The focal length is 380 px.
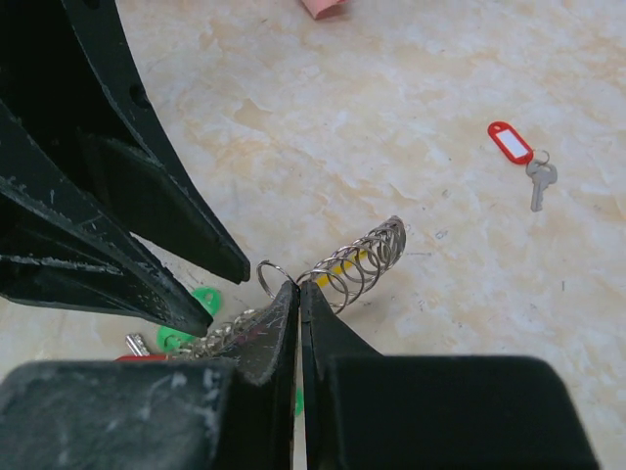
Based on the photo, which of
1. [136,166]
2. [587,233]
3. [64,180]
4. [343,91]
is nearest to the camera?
[64,180]

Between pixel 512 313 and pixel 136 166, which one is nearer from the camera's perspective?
pixel 136 166

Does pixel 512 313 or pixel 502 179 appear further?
pixel 502 179

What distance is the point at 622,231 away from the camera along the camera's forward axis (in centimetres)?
29.3

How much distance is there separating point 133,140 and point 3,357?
192mm

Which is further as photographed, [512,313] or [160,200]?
[512,313]

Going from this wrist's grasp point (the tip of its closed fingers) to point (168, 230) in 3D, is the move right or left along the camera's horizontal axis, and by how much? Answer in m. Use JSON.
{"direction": "left", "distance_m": 0.056}

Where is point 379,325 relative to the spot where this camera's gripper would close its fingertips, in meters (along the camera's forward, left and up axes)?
(0.102, -0.047, -0.037)

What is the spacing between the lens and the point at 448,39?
39.6cm

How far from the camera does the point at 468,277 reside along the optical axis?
0.27 metres

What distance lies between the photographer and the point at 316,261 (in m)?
0.27

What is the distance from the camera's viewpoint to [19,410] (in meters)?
0.03

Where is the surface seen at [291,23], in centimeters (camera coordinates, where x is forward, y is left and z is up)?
(39.8, 2.2, 22.5)

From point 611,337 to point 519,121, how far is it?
194 millimetres

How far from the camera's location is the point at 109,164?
5.77 inches

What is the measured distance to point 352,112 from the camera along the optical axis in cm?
34.1

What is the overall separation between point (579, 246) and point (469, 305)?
0.347ft

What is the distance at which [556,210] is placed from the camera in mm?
300

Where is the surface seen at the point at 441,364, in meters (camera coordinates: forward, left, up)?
(0.034, -0.012, -0.011)

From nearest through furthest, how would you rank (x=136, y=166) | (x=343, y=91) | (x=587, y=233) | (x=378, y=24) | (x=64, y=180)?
1. (x=64, y=180)
2. (x=136, y=166)
3. (x=587, y=233)
4. (x=343, y=91)
5. (x=378, y=24)

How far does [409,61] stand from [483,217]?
0.601ft

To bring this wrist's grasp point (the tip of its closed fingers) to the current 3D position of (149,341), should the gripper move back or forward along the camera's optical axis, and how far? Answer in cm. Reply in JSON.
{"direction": "forward", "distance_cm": 9.2}

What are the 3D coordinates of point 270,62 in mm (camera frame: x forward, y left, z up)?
(368, 41, 170)

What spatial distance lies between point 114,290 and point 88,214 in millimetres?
36

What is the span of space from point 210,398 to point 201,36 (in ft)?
1.39

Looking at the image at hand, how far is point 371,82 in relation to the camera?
0.36m

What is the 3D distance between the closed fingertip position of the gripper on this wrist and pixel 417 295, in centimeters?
13.7
